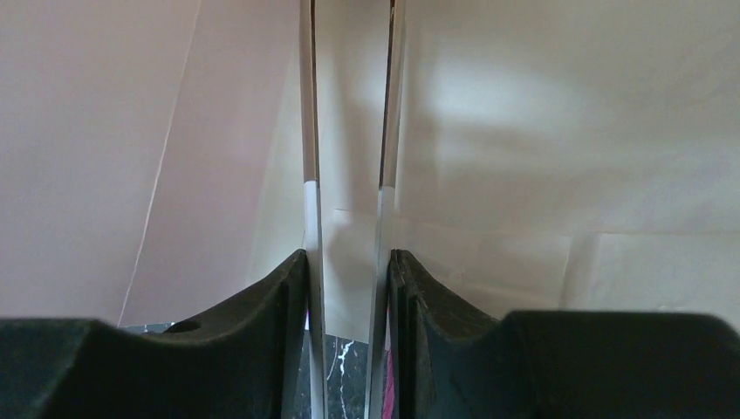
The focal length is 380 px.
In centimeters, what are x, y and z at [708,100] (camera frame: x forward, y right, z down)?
(12.0, 10.9, -3.6)

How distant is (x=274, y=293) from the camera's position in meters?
0.104

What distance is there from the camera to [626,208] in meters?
0.129

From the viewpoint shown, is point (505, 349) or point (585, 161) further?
point (585, 161)

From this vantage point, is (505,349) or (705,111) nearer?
(505,349)

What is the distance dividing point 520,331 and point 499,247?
0.118 meters

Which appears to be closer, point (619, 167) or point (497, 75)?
point (619, 167)

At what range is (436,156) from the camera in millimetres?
166

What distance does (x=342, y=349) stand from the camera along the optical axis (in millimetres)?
194

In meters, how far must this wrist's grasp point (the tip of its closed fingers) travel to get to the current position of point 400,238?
0.028

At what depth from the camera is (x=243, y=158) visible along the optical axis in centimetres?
14.8

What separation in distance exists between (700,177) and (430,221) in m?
0.093

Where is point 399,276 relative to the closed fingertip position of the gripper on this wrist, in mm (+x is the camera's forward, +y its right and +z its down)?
(-25, 18, 3)

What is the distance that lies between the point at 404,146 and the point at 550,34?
0.234 feet

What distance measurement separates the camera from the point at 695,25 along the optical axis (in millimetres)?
122

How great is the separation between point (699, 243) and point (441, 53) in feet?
0.387

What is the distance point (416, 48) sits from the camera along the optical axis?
16.7cm

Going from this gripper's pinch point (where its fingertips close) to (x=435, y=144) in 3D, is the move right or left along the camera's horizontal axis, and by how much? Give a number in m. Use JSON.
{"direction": "right", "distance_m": 0.037}

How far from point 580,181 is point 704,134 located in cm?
3.8

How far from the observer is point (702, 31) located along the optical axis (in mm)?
122

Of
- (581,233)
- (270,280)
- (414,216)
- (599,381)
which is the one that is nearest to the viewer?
(599,381)

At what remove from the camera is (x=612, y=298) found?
0.432 ft

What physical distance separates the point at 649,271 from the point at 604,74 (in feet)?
0.232

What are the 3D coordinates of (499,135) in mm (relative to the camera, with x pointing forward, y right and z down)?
(154, 53, -32)

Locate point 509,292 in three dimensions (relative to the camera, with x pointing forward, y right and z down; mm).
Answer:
(150, 55, 32)

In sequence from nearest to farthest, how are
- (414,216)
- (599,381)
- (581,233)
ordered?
1. (599,381)
2. (581,233)
3. (414,216)

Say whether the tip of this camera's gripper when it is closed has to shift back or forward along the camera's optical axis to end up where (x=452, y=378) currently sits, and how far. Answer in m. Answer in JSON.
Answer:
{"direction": "back", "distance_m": 0.086}
